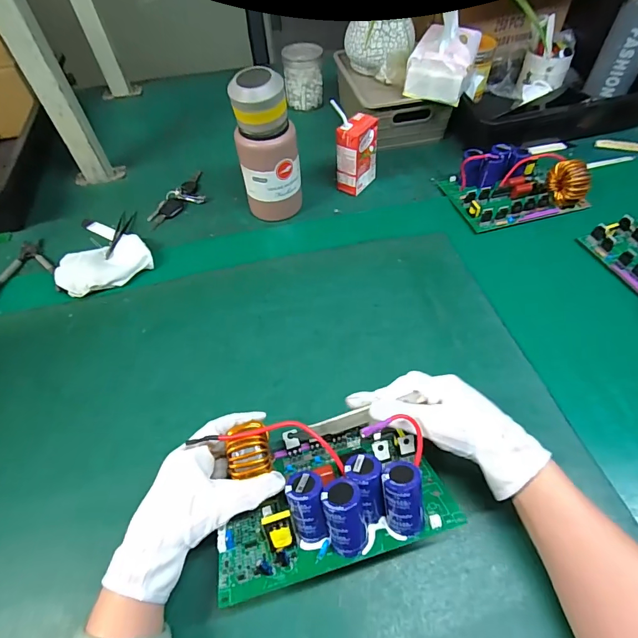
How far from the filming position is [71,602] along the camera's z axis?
0.349 metres

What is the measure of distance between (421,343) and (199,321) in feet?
0.937

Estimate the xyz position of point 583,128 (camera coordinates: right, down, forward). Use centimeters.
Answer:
(48.8, -35.1, 73.6)

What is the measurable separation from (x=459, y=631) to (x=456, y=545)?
0.205 ft

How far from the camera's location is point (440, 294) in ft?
1.772

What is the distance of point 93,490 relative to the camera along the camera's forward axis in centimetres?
40.4

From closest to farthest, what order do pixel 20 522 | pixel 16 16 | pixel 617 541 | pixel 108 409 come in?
1. pixel 617 541
2. pixel 20 522
3. pixel 108 409
4. pixel 16 16

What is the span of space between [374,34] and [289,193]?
1.107 feet

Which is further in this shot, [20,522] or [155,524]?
[20,522]

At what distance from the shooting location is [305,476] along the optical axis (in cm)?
31.8

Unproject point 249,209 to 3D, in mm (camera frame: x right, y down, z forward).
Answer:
(-115, -182, 665)

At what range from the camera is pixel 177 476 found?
1.122 ft

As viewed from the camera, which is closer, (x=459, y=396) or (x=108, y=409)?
(x=459, y=396)

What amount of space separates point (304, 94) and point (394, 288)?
52.3 centimetres

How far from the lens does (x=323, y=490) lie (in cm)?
30.6

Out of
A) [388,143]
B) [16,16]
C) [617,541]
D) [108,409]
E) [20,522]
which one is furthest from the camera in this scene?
[388,143]

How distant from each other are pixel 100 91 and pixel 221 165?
43.8cm

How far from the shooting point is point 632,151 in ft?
2.280

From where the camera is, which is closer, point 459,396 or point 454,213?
point 459,396

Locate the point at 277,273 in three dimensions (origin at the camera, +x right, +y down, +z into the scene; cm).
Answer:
(-6.0, -6.6, 57.6)

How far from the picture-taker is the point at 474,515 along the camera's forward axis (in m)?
0.381

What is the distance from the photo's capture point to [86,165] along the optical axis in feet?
2.281

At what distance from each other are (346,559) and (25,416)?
0.393 m
